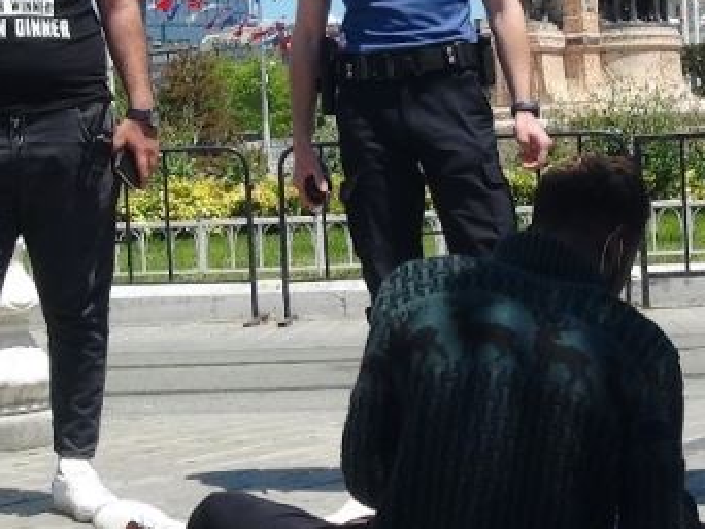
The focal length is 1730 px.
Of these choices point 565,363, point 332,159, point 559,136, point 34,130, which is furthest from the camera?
point 332,159

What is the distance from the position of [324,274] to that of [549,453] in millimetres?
10688

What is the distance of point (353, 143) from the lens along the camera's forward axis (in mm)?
4725

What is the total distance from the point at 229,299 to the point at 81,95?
8276 mm

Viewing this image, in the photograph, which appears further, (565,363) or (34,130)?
(34,130)

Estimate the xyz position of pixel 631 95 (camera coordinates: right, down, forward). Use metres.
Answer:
(4.47, -2.70, 27.43)

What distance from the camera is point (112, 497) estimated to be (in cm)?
465

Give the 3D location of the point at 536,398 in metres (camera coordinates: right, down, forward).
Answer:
(0.31, 0.22, 2.88)

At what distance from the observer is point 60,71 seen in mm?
4641

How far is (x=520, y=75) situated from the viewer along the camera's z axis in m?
4.74

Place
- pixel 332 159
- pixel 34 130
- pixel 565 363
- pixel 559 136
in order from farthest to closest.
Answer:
pixel 332 159 → pixel 559 136 → pixel 34 130 → pixel 565 363

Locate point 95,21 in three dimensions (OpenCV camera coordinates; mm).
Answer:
(-706, -670, 4770)

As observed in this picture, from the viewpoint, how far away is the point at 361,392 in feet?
9.87

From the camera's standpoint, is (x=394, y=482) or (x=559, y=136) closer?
(x=394, y=482)

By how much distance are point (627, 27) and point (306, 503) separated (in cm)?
2588

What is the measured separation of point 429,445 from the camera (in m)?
2.92

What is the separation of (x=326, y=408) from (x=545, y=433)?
4.68 m

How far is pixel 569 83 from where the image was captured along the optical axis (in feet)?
97.1

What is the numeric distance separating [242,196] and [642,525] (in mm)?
14070

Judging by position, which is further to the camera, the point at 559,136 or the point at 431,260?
the point at 559,136

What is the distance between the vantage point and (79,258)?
4749mm

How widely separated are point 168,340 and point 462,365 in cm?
881

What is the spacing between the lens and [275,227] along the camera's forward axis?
47.9 feet
